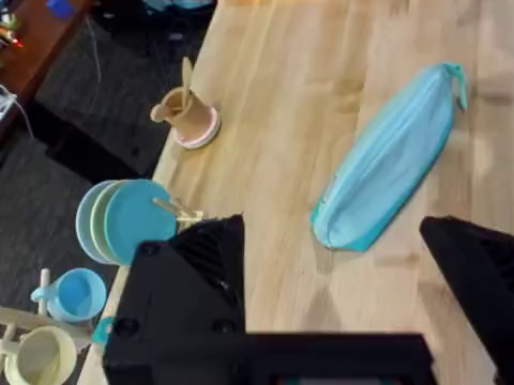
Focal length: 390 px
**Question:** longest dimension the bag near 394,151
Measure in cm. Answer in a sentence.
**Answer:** The longest visible dimension of the bag near 394,151 is 23.7 cm.

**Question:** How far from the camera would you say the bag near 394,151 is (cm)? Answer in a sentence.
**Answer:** The bag near 394,151 is at a depth of 38.8 cm.

